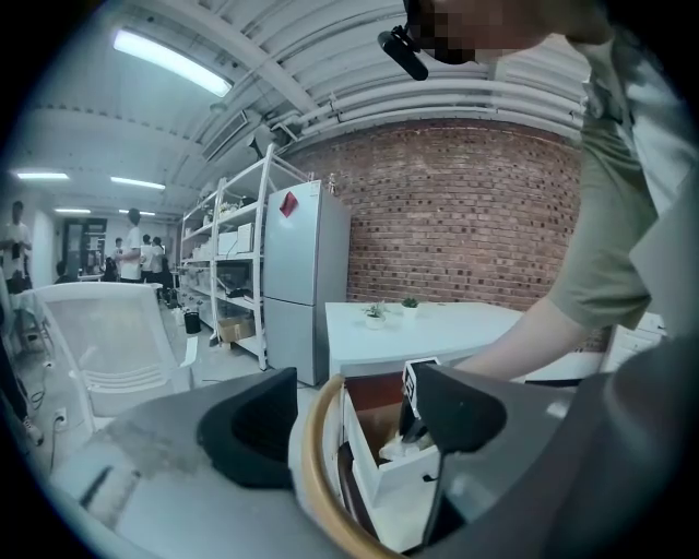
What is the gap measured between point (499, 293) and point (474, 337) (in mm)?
986

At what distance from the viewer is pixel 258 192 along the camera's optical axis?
173.2 cm

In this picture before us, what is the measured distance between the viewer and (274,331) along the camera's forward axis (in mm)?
1197

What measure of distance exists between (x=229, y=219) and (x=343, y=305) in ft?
5.12

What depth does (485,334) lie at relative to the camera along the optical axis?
46.4cm

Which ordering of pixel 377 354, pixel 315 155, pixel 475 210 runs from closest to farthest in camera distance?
1. pixel 377 354
2. pixel 475 210
3. pixel 315 155

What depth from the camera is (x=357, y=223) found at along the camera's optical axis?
1509mm

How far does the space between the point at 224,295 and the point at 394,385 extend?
5.890ft

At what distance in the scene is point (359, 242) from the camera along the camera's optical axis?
151.2cm

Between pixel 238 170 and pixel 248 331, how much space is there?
2.69 meters

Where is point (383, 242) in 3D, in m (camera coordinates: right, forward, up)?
(0.283, 1.416, 0.334)

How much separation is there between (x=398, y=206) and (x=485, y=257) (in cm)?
83.5

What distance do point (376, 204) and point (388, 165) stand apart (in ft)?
1.35

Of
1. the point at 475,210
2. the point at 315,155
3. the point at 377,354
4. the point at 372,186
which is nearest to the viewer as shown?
the point at 377,354

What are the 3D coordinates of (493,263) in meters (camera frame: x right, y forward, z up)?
(1.108, 1.056, 0.134)

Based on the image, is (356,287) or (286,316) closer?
(286,316)

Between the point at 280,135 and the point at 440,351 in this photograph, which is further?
the point at 280,135

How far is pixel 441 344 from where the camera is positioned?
410 millimetres

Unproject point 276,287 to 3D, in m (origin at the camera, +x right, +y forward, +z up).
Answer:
(-0.551, 1.149, -0.052)

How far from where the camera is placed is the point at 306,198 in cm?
101.3

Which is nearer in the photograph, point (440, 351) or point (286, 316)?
point (440, 351)

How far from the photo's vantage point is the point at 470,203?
1091 millimetres

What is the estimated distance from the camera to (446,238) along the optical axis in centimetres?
120.0
